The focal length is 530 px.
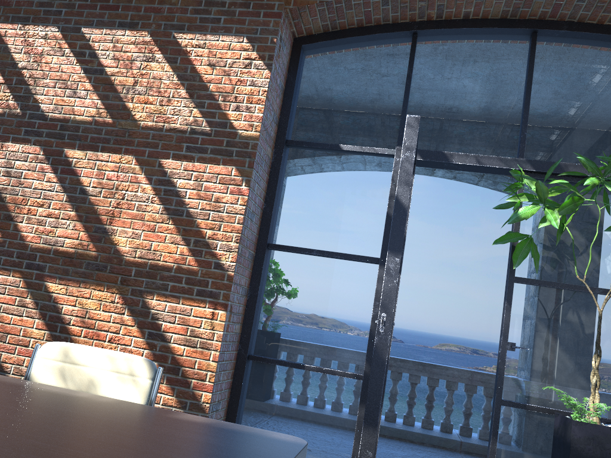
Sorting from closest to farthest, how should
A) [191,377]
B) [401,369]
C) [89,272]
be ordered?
[191,377]
[89,272]
[401,369]

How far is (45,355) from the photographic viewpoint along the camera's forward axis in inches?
81.9

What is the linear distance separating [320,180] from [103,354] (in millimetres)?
2352

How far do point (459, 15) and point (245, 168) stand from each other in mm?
1976

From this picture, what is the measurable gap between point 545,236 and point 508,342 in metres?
0.78

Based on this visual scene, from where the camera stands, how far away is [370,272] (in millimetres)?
3834

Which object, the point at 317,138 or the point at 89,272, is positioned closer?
the point at 89,272

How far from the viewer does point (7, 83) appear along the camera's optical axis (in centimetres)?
410

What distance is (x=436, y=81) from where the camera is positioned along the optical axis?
4.00m

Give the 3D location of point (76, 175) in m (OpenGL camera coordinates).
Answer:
(-1.67, 0.55, -3.85)

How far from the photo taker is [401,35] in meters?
4.08

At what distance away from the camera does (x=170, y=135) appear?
12.4ft

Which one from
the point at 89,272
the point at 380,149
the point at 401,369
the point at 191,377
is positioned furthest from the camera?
the point at 401,369

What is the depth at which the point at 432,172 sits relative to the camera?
7.56m

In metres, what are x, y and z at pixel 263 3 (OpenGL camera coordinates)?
(-0.30, 1.79, -3.83)

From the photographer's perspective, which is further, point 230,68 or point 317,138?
point 317,138

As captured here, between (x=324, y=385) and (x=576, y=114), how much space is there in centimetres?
264

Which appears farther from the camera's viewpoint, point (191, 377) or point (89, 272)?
point (89, 272)

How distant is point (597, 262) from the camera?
3.58 m

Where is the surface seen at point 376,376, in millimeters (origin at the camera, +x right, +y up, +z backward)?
(390, -690, -2895)

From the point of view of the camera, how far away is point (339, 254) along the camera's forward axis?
3861 mm

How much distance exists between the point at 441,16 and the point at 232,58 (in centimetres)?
159

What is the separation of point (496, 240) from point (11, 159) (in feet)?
11.7
